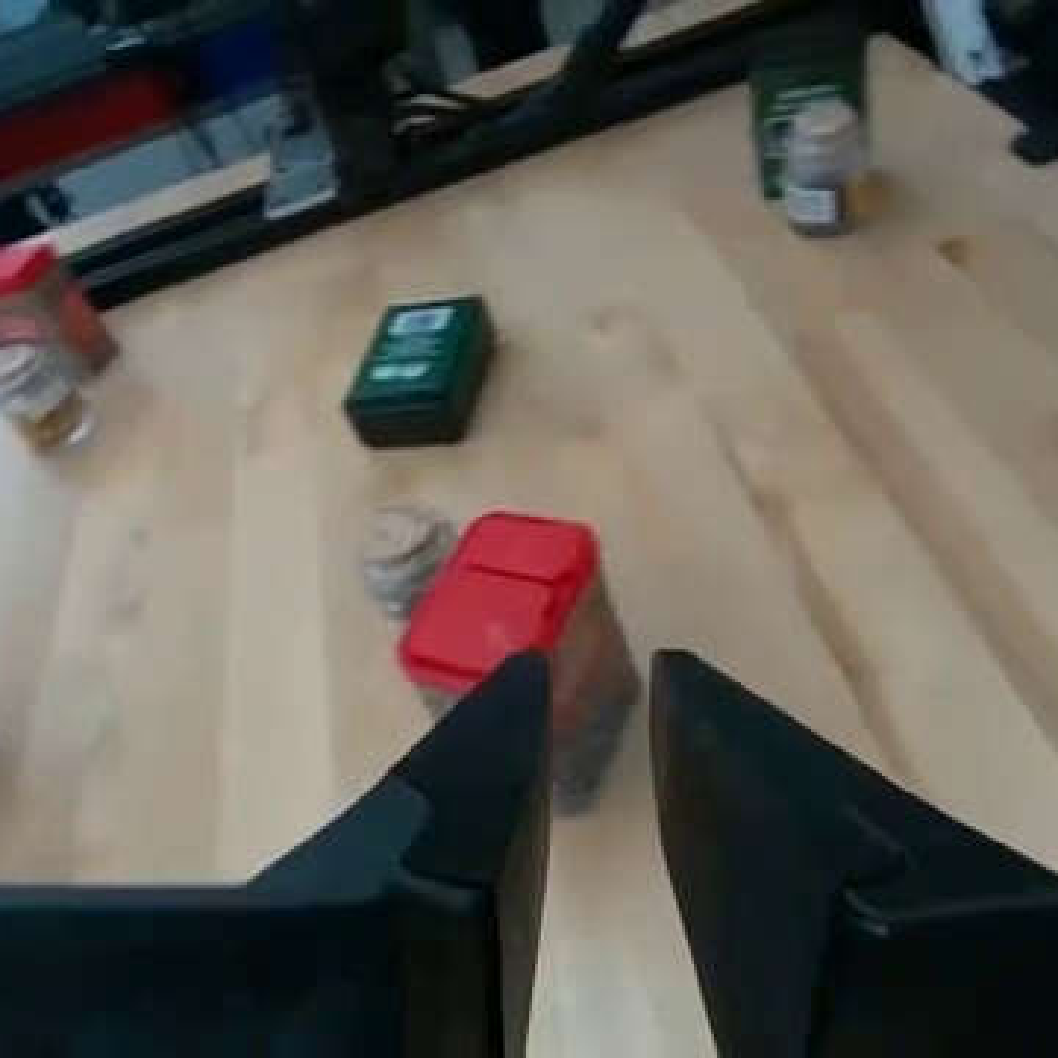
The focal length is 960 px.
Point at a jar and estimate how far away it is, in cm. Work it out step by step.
Pixel: (30, 386)
Edge pixels: (8, 419), (64, 372)
Size in the image = sqrt((64 - 8)^2 + (419 - 372)^2) = 73 px
True size: about 4.2 cm
Distance from the camera = focal length * true size / size in the image = 960 * 4.2 / 73 = 55.2 cm
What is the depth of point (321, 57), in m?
0.593
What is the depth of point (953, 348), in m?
0.419
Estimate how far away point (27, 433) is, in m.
0.563
